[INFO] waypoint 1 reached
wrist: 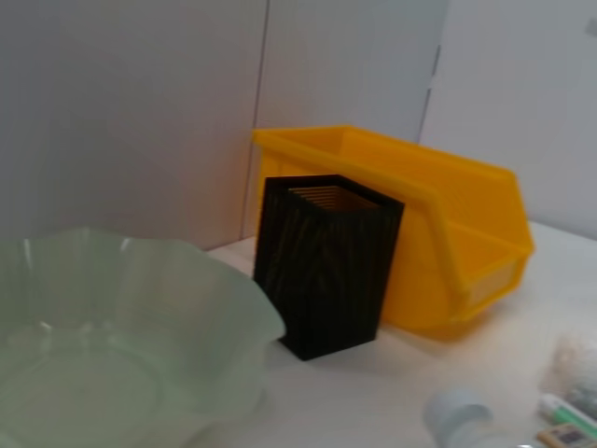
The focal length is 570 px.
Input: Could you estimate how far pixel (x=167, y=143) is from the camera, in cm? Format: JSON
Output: {"answer_cm": 45.4}
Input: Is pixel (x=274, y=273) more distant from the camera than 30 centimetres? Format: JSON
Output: {"answer": true}
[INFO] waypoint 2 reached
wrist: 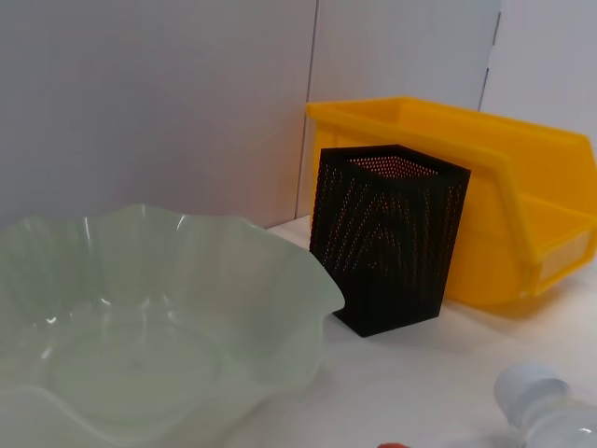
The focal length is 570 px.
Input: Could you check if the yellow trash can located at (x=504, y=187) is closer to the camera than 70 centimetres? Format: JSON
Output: {"answer": true}
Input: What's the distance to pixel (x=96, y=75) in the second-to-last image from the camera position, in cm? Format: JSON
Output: {"answer_cm": 38.4}
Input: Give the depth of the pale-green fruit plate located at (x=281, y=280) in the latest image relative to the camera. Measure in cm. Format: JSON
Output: {"answer_cm": 35.1}
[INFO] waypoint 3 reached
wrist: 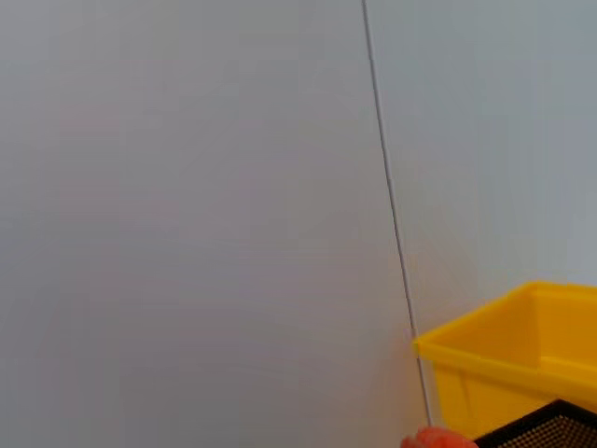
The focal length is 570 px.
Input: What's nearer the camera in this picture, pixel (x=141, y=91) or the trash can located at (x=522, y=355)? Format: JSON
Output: {"answer": "pixel (x=141, y=91)"}
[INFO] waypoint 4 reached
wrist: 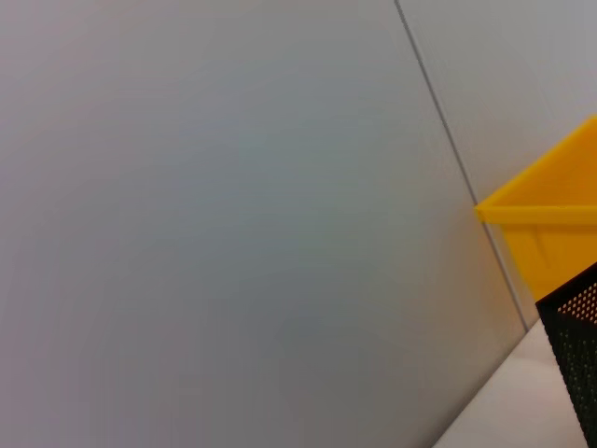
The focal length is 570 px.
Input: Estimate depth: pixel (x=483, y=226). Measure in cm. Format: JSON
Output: {"answer_cm": 39.9}
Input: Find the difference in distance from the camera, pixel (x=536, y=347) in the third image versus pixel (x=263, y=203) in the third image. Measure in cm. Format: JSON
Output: {"answer_cm": 11.8}
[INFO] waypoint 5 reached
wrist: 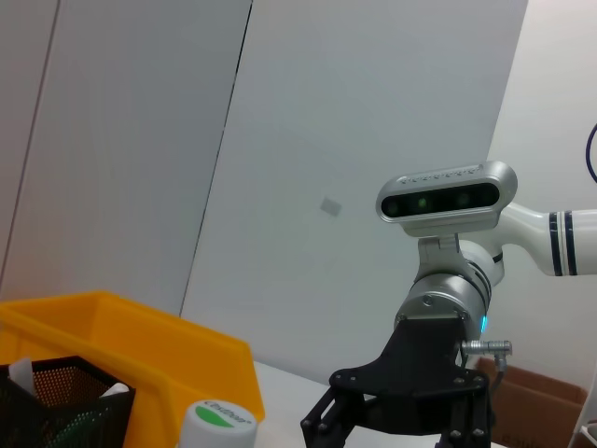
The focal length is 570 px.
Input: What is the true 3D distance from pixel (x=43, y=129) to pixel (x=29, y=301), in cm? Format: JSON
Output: {"answer_cm": 15.8}
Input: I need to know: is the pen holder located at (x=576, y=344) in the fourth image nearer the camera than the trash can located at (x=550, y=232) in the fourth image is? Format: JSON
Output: {"answer": true}
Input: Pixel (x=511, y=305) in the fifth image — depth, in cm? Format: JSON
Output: {"answer_cm": 195.3}
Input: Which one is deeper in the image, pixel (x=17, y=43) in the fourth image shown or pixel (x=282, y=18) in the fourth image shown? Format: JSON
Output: {"answer": "pixel (x=282, y=18) in the fourth image shown"}
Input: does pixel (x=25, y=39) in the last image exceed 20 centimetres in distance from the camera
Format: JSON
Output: {"answer": true}
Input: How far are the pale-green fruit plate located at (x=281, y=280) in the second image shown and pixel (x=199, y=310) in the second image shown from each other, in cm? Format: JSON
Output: {"answer_cm": 6.5}
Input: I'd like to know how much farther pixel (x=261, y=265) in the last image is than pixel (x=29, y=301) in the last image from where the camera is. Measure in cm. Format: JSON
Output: {"answer_cm": 37.5}
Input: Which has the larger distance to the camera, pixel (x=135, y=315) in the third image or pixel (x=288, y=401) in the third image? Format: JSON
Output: {"answer": "pixel (x=288, y=401) in the third image"}
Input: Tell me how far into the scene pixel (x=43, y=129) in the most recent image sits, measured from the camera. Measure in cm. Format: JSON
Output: {"answer_cm": 52.3}
